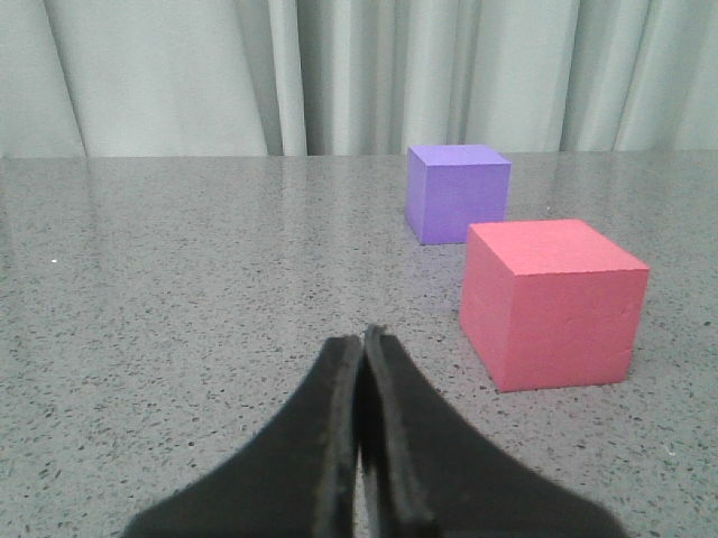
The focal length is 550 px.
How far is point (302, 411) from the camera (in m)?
0.085
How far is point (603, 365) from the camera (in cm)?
24.8
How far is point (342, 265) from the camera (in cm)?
36.7
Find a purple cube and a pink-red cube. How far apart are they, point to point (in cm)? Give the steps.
Purple cube: at (458, 189), depth ≈ 38.5 cm
Pink-red cube: at (550, 300), depth ≈ 23.1 cm
Gap across the image ≈ 6.3 cm
Depth gap = 38.5 - 23.1 = 15.4 cm
Total distance = √(gap across the image² + depth gap²) = √(6.3² + 15.4²) = 16.6 cm
